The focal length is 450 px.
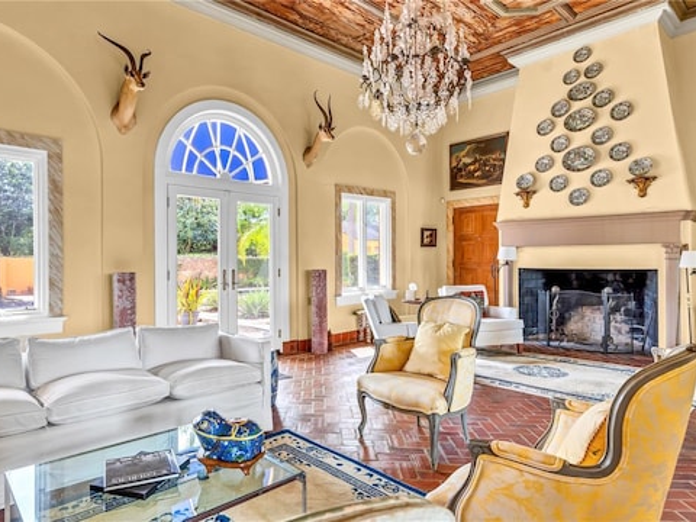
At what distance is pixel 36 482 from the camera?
1809mm

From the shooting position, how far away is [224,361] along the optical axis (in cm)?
336

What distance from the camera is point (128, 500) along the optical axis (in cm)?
173

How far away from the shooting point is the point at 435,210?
8604mm

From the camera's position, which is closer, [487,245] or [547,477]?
[547,477]

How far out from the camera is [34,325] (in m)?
3.74

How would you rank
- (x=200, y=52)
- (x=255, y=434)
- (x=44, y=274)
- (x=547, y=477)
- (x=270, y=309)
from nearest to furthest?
(x=547, y=477) < (x=255, y=434) < (x=44, y=274) < (x=200, y=52) < (x=270, y=309)

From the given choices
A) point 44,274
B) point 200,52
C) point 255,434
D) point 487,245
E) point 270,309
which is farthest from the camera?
point 487,245

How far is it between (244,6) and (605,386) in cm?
577

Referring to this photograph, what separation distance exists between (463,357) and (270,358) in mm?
1471

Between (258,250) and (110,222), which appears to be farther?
(258,250)

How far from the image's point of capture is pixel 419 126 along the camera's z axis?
14.2ft

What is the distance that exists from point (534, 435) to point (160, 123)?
4.56 metres

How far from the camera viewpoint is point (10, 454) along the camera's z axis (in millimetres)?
2231

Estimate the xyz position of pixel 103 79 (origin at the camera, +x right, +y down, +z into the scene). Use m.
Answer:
(-2.43, -1.81, 4.20)

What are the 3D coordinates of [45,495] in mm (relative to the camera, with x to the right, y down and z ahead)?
(-1256, 973, 1733)

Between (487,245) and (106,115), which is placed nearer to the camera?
(106,115)

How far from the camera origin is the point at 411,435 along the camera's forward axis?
3373 mm

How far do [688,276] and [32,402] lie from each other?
7.08 meters

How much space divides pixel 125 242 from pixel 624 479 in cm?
437

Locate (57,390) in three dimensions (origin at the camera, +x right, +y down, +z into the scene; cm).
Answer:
(-176, 78, 253)

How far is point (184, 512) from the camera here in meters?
1.68

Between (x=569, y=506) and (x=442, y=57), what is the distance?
12.3 ft
